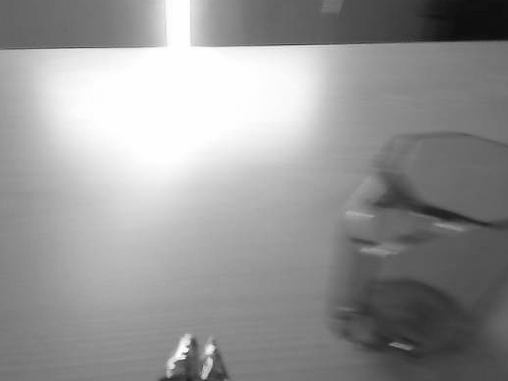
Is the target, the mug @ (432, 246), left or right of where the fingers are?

right

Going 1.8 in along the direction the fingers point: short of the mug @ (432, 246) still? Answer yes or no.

yes

